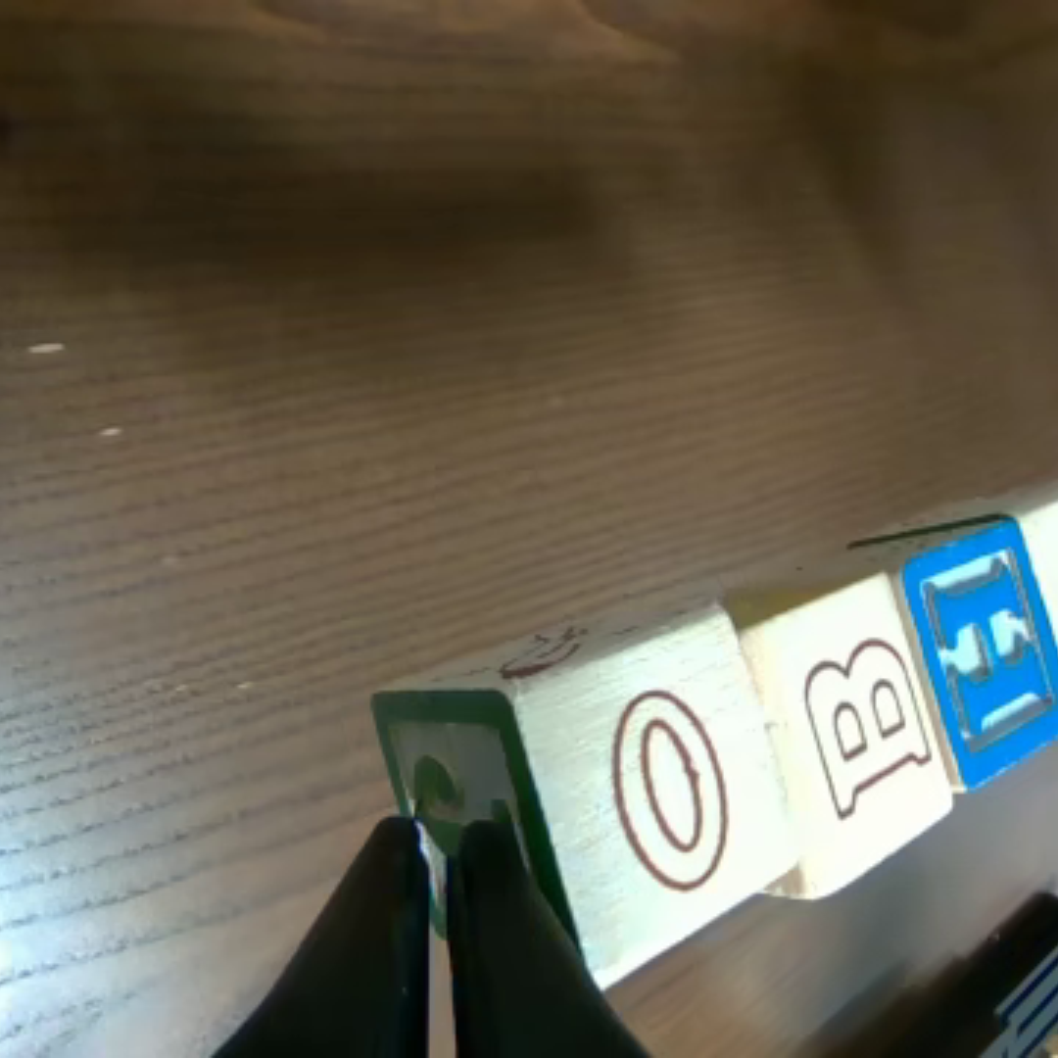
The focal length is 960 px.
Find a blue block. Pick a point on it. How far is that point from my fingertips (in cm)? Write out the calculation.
Where the fingertips would meet: at (430, 869), depth ~ 9.5 cm
Blue block: at (985, 636), depth ~ 12.8 cm
Ahead = object depth - fingertip depth = 12.8 - 9.5 = 3.3 cm
Right of the fingertips ~ 7.4 cm
Down from the fingertips ~ -2.0 cm
Straight-line distance = sqrt(ahead**2 + right**2 + down**2) = sqrt(3.3**2 + 7.4**2 + (-2.0)**2) = 8.3 cm
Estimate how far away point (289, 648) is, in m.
0.202
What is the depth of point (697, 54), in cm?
24.5
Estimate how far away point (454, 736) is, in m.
0.098
